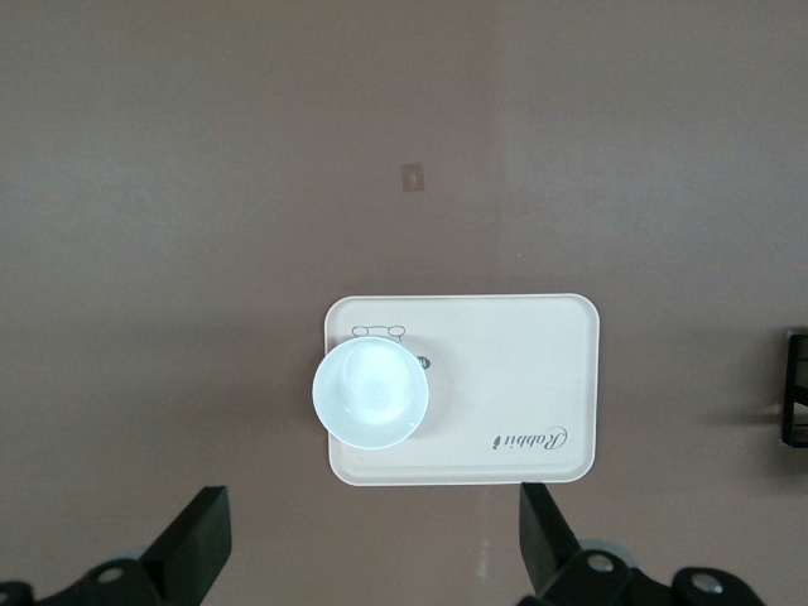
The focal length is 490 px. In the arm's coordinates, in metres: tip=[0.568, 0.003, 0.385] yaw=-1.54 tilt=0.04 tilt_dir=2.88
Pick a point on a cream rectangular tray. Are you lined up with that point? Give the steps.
Cream rectangular tray: pixel (509, 360)
Where the gripper would land: (403, 319)
Offset right in the image ≈ 0.119 m
Offset up in the image ≈ -0.049 m
Image right, in the arm's axes = (cos(yaw), sin(yaw)) = (cos(-1.54), sin(-1.54)) = (0.031, -1.000)
Image up, in the arm's axes = (-sin(yaw), cos(yaw)) = (1.000, 0.031)
Move = offset right · image right + offset up · image up = 0.119 · (0.031, -1.000) + (-0.049) · (1.000, 0.031) = (-0.045, -0.121) m
Target = tip + move = (0.568, 0.003) + (-0.045, -0.121) = (0.523, -0.118) m
Distance to move = √((-0.045)² + (-0.121)²) = 0.129 m
Lined up (within 0.02 m)? 0.129 ≥ 0.02, so no
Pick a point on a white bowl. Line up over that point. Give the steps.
White bowl: pixel (369, 390)
Where the gripper would land: (403, 319)
Offset right in the image ≈ -0.039 m
Offset up in the image ≈ -0.077 m
Image right, in the arm's axes = (cos(yaw), sin(yaw)) = (cos(-1.54), sin(-1.54)) = (0.031, -1.000)
Image up, in the arm's axes = (-sin(yaw), cos(yaw)) = (1.000, 0.031)
Move = offset right · image right + offset up · image up = -0.039 · (0.031, -1.000) + (-0.077) · (1.000, 0.031) = (-0.078, 0.037) m
Target = tip + move = (0.568, 0.003) + (-0.078, 0.037) = (0.490, 0.040) m
Distance to move = √((-0.078)² + 0.037²) = 0.086 m
Already lined up (within 0.02 m)? 0.086 ≥ 0.02, so no
